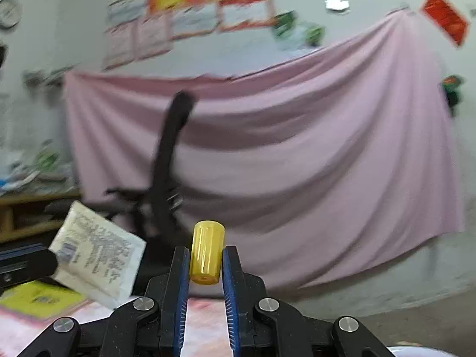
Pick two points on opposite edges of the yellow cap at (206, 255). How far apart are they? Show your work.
Actual size: about 3.1 cm
Opposite edges: (203, 285), (210, 220)
Apparent size = sqrt((210 - 203)^2 + (285 - 220)^2) = 65 px
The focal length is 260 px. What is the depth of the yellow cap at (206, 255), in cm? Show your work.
Depth = focal length * actual size / apparent size = 260 * 3.1 / 65 = 12.4 cm
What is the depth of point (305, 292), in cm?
106.3
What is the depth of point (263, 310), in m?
0.074
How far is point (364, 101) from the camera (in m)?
0.930
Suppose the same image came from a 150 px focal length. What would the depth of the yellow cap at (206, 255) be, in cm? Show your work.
Depth = focal length * actual size / apparent size = 150 * 3.1 / 65 = 7.2 cm
